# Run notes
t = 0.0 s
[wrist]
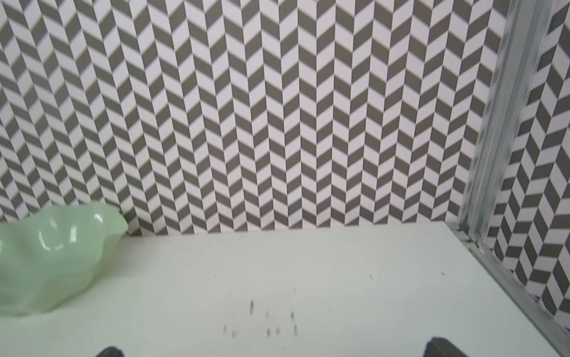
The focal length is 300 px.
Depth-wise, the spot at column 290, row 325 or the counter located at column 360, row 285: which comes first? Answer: spot at column 290, row 325
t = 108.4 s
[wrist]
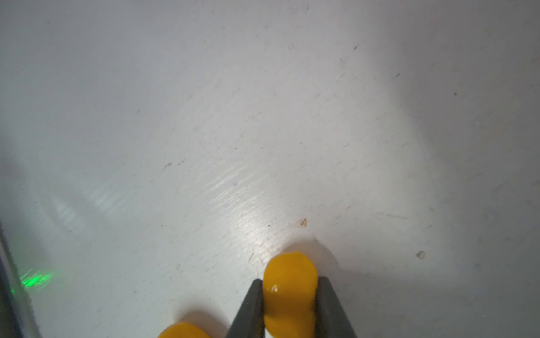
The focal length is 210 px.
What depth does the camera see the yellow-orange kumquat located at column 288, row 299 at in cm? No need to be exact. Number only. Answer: 8
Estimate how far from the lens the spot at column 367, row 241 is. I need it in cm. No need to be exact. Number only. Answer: 9
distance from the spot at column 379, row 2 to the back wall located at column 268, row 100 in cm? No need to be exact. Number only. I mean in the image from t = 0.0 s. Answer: 18
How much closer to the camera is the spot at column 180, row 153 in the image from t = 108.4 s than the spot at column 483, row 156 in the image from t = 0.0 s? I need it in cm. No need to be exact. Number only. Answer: 36
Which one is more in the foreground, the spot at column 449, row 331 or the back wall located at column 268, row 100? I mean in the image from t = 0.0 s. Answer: spot at column 449, row 331
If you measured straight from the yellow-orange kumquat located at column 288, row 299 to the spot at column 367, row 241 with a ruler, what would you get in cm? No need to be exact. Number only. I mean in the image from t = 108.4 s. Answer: 4
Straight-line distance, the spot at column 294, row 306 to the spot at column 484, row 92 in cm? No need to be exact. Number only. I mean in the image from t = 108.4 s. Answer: 10
